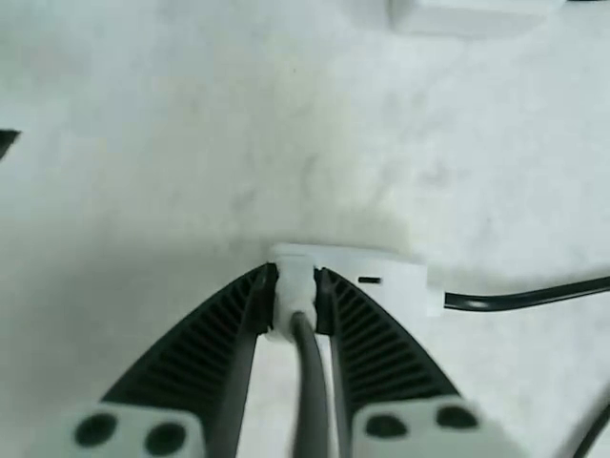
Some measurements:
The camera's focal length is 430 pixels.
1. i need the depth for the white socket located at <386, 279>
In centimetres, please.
Roughly 16 centimetres from the viewpoint.
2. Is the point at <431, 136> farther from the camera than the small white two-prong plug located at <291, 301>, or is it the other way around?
The point at <431, 136> is the more distant one.
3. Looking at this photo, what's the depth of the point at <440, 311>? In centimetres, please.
That's 17 centimetres.
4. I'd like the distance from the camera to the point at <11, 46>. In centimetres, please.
Close to 15 centimetres.
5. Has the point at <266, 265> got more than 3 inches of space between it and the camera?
Yep
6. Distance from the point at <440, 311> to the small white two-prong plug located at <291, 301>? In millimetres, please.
roughly 68 millimetres
